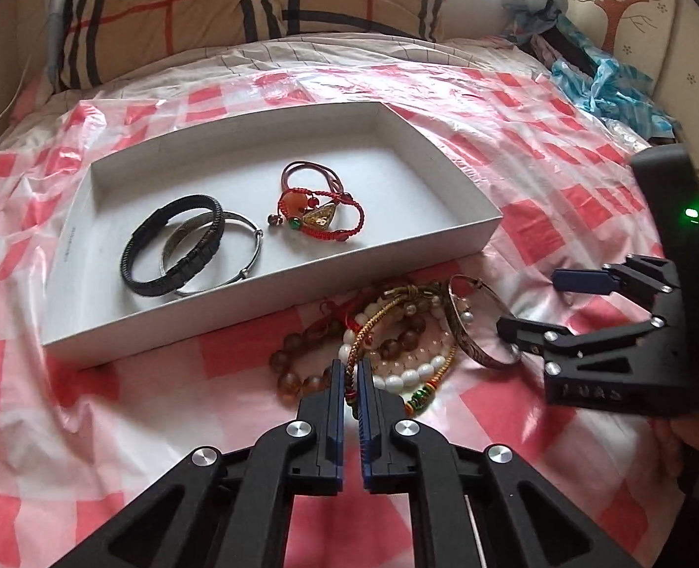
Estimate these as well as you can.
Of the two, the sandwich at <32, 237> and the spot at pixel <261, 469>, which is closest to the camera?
Not in this picture.
Let me know whether the spot at pixel <424, 339> is farther from the camera than 40 cm. Write 1 for yes and 0 for no.
0
depth from camera for the tray at <466, 240>
Report lengths in centimetres. Roughly is fine. Digits only.
19
